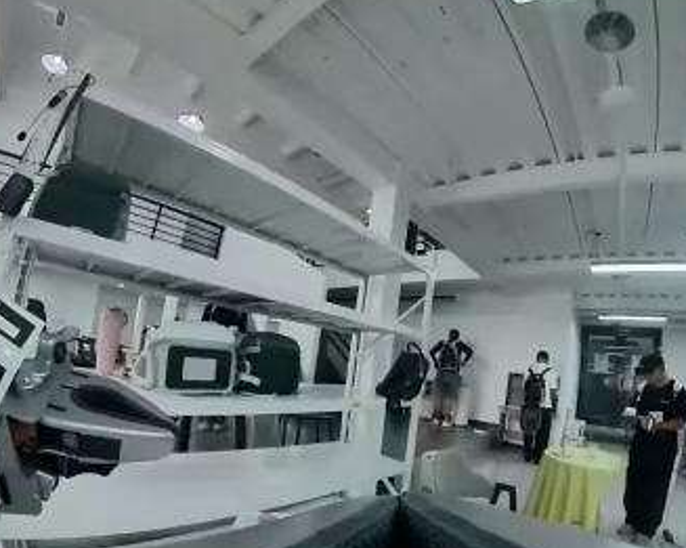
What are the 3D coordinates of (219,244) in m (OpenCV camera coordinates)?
(-2.836, -0.713, 7.366)

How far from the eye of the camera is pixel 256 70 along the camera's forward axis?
1.818 metres

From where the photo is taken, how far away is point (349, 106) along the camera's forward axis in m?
2.212

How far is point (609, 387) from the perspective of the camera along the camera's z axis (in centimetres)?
414.3

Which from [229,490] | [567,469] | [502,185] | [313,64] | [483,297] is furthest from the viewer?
[483,297]

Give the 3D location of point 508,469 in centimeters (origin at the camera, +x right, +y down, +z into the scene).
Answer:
(203.8, 244.0, 312.7)

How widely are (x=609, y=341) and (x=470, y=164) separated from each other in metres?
4.766

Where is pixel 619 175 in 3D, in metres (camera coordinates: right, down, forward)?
(1.838, -0.779, 1.673)

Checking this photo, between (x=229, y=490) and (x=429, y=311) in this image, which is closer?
(x=229, y=490)

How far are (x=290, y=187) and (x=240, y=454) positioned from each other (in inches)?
54.09

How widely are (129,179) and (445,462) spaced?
2.034 metres

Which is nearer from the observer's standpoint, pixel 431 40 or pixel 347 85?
pixel 431 40

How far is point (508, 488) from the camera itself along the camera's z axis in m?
1.287

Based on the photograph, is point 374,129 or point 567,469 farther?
point 374,129

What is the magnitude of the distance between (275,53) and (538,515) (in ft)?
11.228

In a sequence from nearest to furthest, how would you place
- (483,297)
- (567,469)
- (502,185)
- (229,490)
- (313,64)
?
(229,490)
(567,469)
(313,64)
(502,185)
(483,297)

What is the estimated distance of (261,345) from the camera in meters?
1.287

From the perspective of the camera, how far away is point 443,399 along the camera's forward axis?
4.870 metres

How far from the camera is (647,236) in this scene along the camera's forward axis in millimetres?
2491

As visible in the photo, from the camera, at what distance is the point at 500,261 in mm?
4191

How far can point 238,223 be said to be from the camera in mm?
1745

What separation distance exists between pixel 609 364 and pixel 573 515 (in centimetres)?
457.8

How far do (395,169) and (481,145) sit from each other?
717mm
